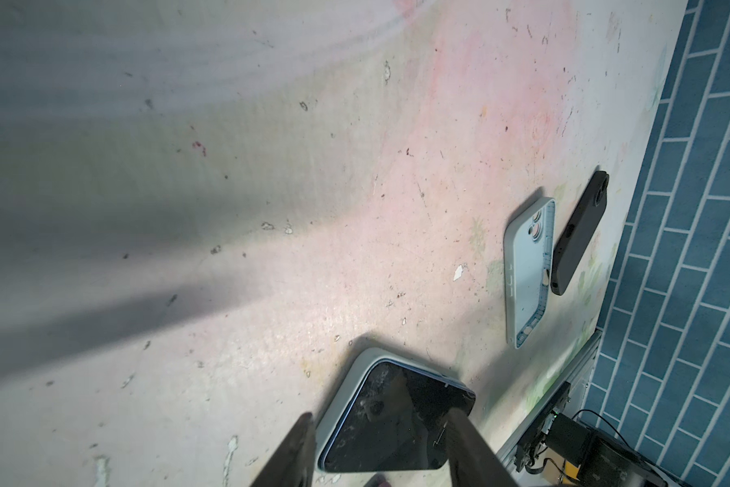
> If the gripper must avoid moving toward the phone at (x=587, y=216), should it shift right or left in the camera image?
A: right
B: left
B
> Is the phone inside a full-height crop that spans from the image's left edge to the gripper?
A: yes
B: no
B
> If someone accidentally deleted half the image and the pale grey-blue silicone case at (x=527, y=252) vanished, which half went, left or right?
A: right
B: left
A
